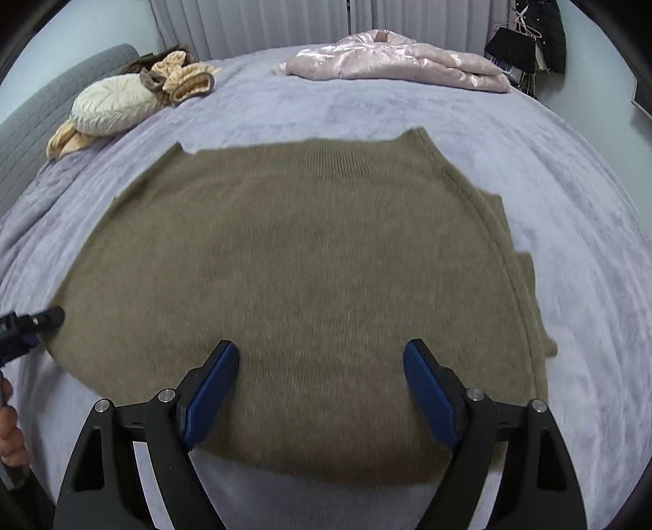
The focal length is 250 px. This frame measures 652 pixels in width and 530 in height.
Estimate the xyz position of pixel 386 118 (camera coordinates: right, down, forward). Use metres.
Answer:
(0.086, -0.206, 0.268)

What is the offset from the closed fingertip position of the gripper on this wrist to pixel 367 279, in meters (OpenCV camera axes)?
(0.028, -0.036, 0.019)

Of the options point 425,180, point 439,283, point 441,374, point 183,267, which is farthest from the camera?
point 425,180

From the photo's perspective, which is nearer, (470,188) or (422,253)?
(422,253)

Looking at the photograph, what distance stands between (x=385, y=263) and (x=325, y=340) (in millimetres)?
63

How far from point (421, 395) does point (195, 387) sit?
8.7 centimetres

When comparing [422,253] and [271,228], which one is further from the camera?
[271,228]

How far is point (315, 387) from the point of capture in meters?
0.11

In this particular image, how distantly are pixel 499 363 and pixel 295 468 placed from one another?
0.12 metres

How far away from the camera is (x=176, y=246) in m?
0.19

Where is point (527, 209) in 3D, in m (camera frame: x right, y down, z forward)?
(0.207, -0.068, 0.178)

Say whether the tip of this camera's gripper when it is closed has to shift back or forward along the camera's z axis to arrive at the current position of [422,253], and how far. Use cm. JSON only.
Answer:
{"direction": "forward", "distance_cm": 2.5}

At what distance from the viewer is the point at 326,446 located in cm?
9.6

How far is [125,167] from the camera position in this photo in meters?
0.30

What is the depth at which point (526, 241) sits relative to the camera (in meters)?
0.16

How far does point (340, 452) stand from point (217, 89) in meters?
0.80

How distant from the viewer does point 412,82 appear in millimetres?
391

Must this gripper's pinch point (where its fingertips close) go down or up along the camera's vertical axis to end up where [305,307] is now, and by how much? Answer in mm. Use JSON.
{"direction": "up", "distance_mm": 20}

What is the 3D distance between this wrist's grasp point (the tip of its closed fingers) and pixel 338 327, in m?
0.01

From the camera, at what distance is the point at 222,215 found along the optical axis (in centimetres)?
19.8

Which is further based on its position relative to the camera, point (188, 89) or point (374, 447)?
point (188, 89)

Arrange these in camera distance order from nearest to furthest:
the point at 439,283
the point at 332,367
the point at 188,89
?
the point at 332,367 → the point at 439,283 → the point at 188,89

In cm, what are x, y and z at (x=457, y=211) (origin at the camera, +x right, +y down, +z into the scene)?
(10.6, -5.1, 16.6)

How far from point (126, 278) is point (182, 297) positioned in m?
0.08

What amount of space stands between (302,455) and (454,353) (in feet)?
0.29

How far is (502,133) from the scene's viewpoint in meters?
0.25

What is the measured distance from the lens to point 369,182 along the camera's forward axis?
196mm
